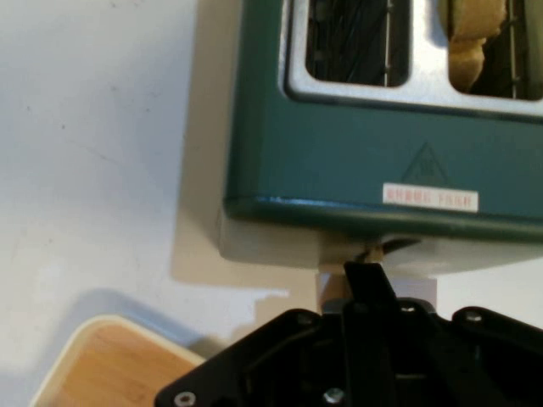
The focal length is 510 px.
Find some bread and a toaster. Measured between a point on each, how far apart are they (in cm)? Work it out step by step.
Bread: pixel (478, 19), depth ≈ 15.8 cm
Toaster: pixel (359, 148), depth ≈ 16.1 cm
Offset in the image plane ≈ 5.3 cm
Depth offset = 16.1 − 15.8 = 0.3 cm
Straight-line distance = √(offset in the image plane² + depth offset²) = √(5.3² + 0.3²) = 5.3 cm
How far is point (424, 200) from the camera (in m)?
0.16
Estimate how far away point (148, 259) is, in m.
0.30
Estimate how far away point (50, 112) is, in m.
0.32
